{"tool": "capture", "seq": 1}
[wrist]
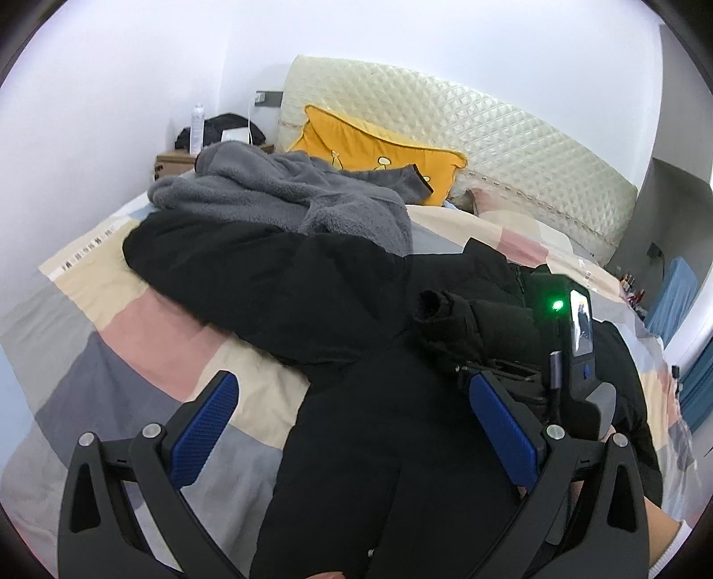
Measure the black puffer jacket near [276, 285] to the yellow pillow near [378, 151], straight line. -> 77.3 cm.
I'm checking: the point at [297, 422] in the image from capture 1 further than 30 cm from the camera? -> No.
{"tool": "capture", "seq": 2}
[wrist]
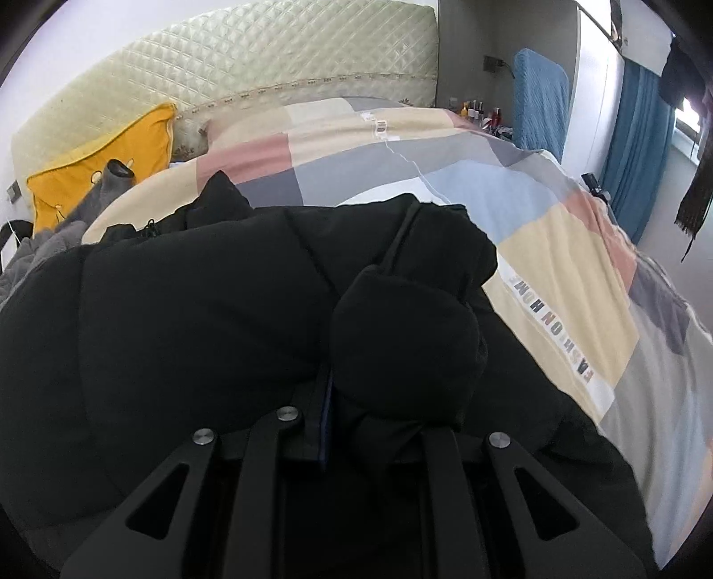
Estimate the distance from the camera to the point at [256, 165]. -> 43.3 cm.
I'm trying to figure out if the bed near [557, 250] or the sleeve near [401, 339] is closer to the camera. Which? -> The sleeve.
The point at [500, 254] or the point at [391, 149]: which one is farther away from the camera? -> The point at [391, 149].
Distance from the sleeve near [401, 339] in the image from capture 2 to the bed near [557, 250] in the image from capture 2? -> 35.5 cm.
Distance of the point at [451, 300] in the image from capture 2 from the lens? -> 8.2 cm.
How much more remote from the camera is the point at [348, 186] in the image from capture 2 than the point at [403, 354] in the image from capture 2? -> 30.3 cm.
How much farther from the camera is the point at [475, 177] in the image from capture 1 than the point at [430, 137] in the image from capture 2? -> 44.3 cm.
